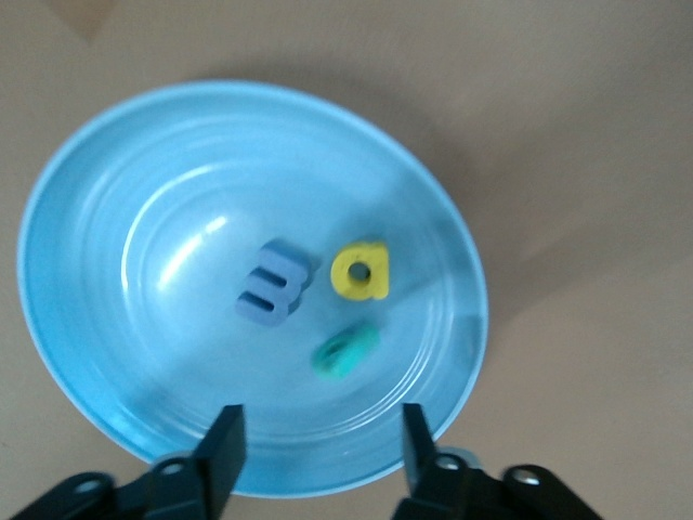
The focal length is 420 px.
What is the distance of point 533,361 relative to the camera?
0.204m

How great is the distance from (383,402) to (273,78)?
155 millimetres

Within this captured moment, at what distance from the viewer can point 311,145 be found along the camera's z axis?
162mm

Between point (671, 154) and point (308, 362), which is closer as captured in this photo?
point (671, 154)

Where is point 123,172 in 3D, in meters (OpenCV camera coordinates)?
(-0.092, -0.037, 0.170)

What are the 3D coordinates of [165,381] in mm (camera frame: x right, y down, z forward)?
(-94, 59, 212)

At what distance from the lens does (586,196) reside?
0.172 meters

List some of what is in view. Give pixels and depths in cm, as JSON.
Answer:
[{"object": "blue plate", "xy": [88, 326], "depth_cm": 19.4}]

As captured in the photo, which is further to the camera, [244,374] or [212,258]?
[244,374]

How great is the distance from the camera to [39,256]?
0.174 m

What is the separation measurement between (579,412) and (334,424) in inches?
4.99

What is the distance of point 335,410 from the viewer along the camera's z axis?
0.216 m

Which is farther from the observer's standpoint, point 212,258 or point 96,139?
point 212,258

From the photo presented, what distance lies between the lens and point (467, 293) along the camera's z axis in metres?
0.173

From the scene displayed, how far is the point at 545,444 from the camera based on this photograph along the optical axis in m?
0.224

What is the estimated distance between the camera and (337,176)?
16.7 cm

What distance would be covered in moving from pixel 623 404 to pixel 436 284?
0.402 ft

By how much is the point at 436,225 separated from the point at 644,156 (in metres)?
0.087
